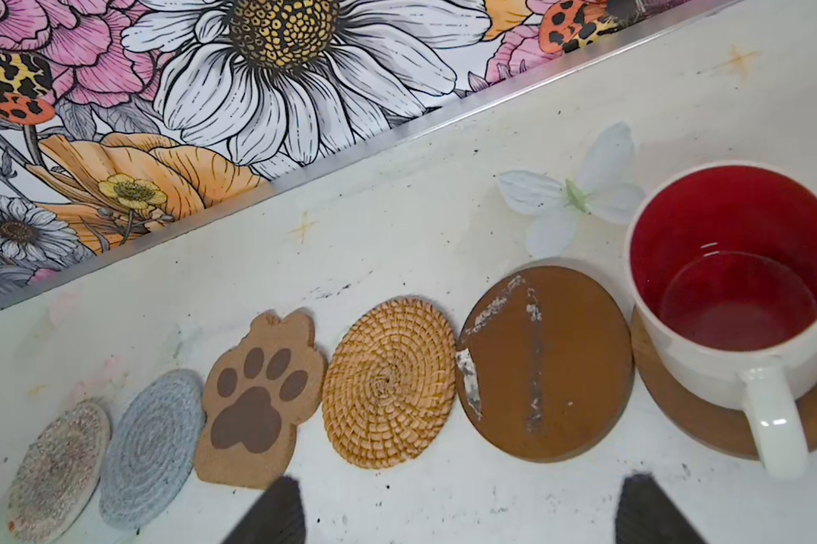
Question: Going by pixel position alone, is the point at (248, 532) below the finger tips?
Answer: yes

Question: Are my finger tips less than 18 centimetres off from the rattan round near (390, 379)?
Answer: no

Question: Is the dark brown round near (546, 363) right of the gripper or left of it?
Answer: right

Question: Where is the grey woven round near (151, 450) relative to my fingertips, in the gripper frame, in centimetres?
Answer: left by 24.1, down by 27.0, forward by 23.7

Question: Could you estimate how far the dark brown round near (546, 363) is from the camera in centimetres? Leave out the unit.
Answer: 31.5

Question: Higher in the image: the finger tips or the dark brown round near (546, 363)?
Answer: the dark brown round near (546, 363)

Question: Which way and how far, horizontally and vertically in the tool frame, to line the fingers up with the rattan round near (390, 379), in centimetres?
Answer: left by 4.3, down by 17.8

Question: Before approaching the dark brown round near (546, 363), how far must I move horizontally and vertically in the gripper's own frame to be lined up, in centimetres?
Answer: right by 5.4, down by 13.4

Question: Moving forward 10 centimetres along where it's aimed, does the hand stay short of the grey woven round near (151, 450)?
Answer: yes

